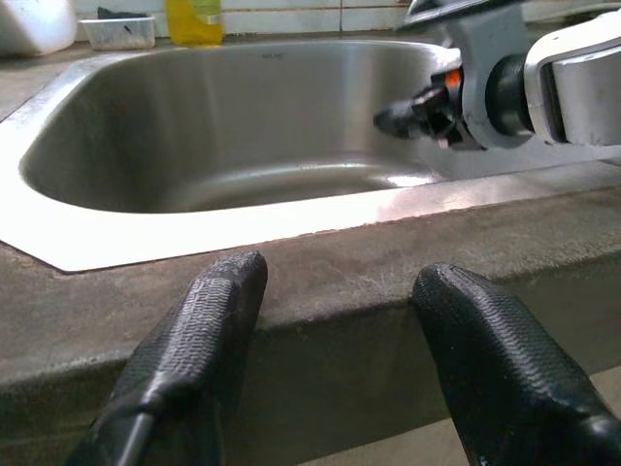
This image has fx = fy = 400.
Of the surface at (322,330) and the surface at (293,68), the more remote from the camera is the surface at (293,68).
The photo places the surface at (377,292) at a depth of 10.7 cm.
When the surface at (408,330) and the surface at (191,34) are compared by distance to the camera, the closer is the surface at (408,330).
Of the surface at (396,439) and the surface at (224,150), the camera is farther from the surface at (224,150).
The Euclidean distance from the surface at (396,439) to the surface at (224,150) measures 49.1 cm.
